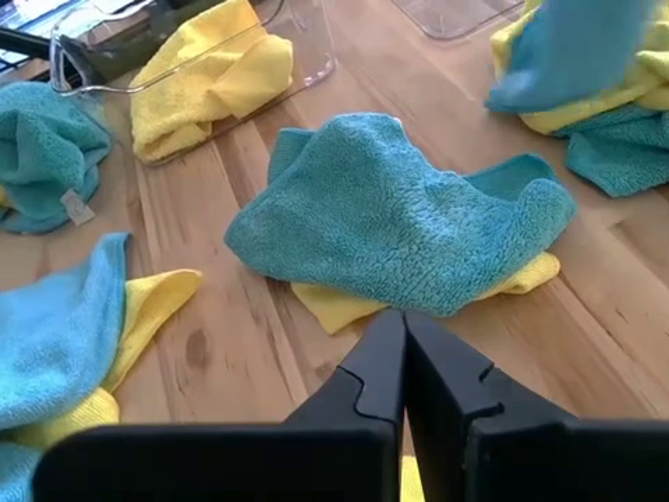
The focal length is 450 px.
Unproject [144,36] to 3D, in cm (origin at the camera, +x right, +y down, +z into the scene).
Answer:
(-24.2, -27.4, 59.1)

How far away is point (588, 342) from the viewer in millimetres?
253

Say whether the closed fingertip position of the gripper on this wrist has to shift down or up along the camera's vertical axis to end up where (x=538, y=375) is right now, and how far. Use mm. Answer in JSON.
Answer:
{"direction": "down", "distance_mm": 53}

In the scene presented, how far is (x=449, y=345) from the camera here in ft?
0.27

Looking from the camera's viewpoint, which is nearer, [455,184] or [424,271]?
[424,271]

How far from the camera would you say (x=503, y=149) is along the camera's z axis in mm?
347

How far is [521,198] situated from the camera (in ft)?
0.89

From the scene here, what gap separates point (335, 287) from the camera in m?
0.29

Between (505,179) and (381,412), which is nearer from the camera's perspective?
(381,412)

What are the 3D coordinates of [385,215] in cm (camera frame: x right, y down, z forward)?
(3.3, -2.3, 28.6)

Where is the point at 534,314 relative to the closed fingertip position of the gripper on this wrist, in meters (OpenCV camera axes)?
(0.106, 0.021, 0.163)

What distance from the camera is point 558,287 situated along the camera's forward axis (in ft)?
0.90

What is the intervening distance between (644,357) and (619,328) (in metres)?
0.02

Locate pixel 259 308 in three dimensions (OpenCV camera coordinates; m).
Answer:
(-0.054, 0.043, 0.339)

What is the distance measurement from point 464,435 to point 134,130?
0.50 meters

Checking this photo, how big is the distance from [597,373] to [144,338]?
0.31 metres

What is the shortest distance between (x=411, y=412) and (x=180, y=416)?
0.871ft

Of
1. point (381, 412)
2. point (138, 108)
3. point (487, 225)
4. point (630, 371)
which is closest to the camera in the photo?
point (381, 412)

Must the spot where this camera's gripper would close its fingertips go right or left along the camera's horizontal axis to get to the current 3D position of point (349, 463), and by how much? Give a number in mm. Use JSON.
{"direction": "left", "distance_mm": 17}

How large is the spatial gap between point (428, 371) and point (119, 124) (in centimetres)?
56.1

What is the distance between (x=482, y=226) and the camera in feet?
0.94

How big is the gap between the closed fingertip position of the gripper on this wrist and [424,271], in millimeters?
156

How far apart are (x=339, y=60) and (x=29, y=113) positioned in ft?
0.99

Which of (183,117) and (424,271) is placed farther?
(183,117)

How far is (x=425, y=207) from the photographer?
286mm

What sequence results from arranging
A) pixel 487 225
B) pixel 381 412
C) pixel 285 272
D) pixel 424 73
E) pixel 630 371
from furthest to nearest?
pixel 424 73 > pixel 285 272 > pixel 487 225 > pixel 630 371 > pixel 381 412

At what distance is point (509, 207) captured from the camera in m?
0.30
